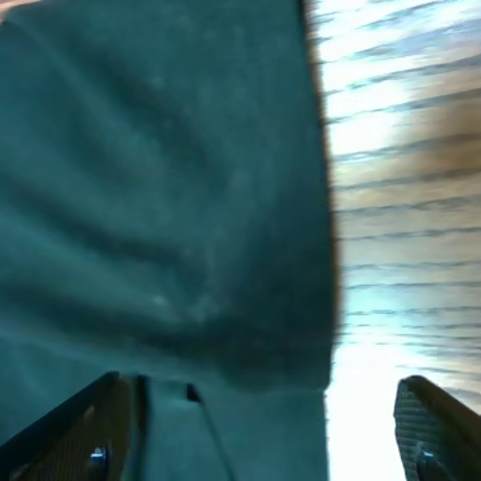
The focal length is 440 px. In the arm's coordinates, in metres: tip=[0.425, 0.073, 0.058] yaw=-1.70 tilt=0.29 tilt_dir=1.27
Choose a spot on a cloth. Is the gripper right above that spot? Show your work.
Cloth: at (86, 235)
Spot straight below the gripper: (315, 271)
Gap right in the picture ≈ -0.096 m
Gap up in the picture ≈ 0.002 m
Picture right, in the arm's axes = (cos(yaw), sin(yaw)) = (cos(-1.70), sin(-1.70)) = (-0.129, -0.992)
Picture up, in the arm's axes = (-sin(yaw), cos(yaw)) = (0.992, -0.129)
Move = gap right × picture right + gap up × picture up = -0.096 × (-0.129, -0.992) + 0.002 × (0.992, -0.129) = (0.014, 0.095) m
New position = tip + move = (0.425, 0.073) + (0.014, 0.095) = (0.439, 0.168) m
Distance to move = √(0.014² + 0.095²) = 0.096 m
Lined up (within 0.02 m)? 0.096 ≥ 0.02, so no
